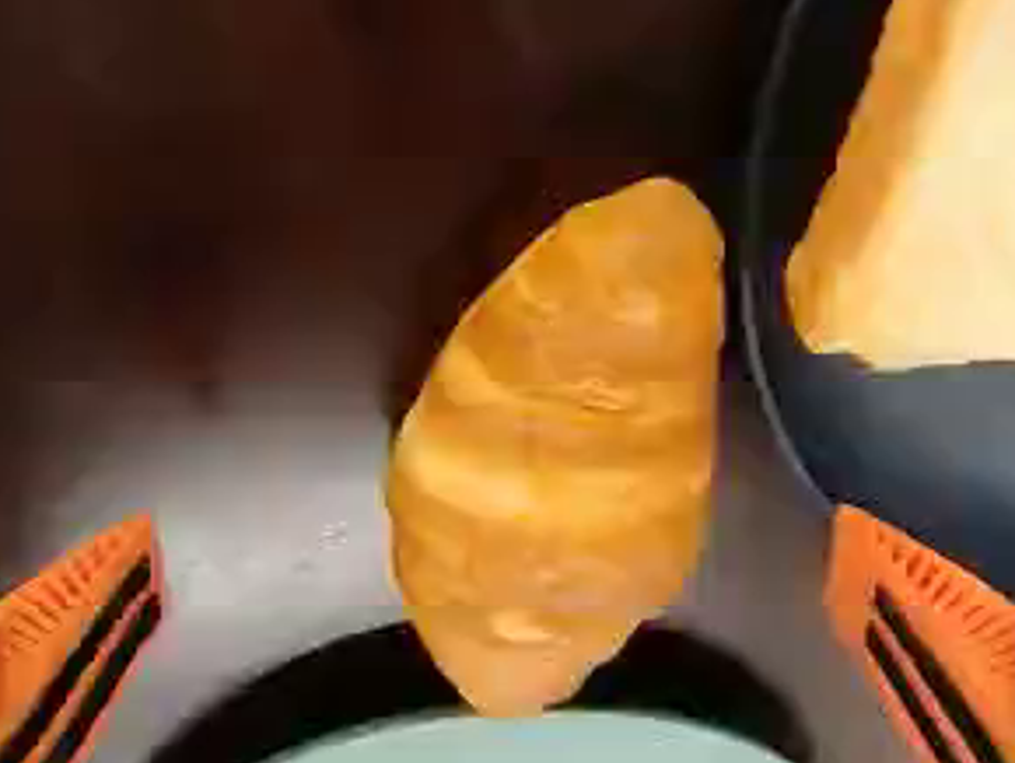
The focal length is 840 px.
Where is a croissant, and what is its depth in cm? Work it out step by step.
Position in the image: (568, 446)
Opposite edges: (398, 437), (716, 453)
Span in the image = √((716 - 398)² + (453 - 437)²) = 318 px
Actual span ≈ 6.5 cm
Depth = focal length · actual span / span in the image = 840 · 6.5 / 318 = 17.2 cm
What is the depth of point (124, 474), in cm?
19.4
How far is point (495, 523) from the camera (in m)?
0.161
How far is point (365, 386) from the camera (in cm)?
18.9
